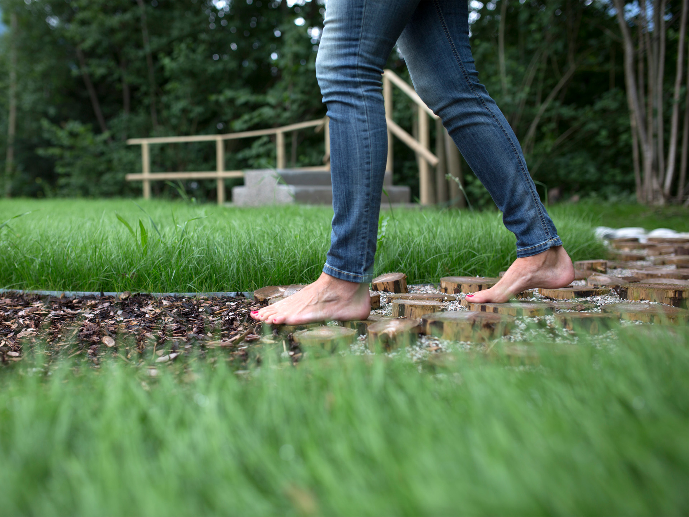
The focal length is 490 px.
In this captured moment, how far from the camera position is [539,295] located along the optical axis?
1.52 m

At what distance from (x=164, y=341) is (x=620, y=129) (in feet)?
23.2

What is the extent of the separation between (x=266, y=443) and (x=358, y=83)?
0.88 metres

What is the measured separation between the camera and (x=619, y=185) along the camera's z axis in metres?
6.94

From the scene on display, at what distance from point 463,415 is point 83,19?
12205mm

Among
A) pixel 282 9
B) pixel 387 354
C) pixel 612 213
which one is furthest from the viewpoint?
pixel 282 9

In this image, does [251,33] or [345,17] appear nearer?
[345,17]

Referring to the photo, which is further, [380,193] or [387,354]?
[380,193]

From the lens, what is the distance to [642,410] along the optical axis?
0.58m

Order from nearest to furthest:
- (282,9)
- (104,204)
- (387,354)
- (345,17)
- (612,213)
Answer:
(387,354)
(345,17)
(612,213)
(104,204)
(282,9)

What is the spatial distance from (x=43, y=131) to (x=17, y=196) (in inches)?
62.9

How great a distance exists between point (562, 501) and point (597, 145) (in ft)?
25.1

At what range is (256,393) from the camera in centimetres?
71

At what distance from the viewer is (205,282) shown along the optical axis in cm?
172

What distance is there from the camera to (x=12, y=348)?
1.11 m

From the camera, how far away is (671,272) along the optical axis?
170 centimetres

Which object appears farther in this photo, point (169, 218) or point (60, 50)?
point (60, 50)

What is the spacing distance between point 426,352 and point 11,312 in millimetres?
1221

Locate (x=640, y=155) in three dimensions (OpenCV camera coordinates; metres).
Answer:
(3.81, -1.32, 6.30)

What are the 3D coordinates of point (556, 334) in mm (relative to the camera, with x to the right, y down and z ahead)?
(441, 158, 1017)

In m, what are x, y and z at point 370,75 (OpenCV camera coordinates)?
(0.06, -0.44, 1.18)

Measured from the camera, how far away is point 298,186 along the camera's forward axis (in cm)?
511

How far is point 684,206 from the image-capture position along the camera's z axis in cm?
450
